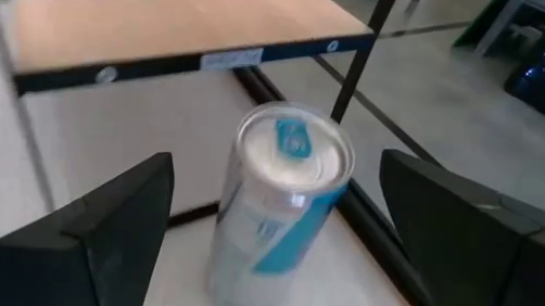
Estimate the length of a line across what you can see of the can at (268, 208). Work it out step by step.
True size: about 4.7 cm
Endpoints: (223, 196), (321, 224)
Size in the image = sqrt((321 - 223)^2 + (224 - 196)^2) = 102 px
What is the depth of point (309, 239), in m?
0.160
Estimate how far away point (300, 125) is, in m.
0.157
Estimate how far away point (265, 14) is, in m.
0.200
